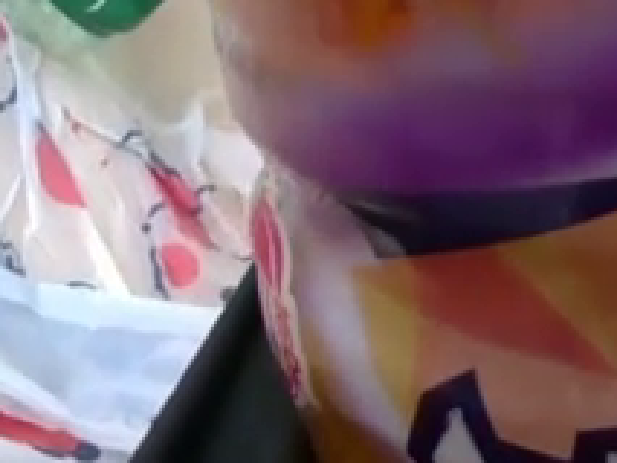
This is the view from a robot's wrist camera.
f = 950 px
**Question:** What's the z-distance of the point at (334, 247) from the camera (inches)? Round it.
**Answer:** 3 inches

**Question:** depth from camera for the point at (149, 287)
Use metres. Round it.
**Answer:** 0.33 metres

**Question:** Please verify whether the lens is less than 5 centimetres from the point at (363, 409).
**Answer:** no

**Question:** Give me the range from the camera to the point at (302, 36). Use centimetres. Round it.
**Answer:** 6 centimetres

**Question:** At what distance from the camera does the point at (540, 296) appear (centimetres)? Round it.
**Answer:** 6 centimetres

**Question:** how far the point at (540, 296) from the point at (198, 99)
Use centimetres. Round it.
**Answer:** 36 centimetres

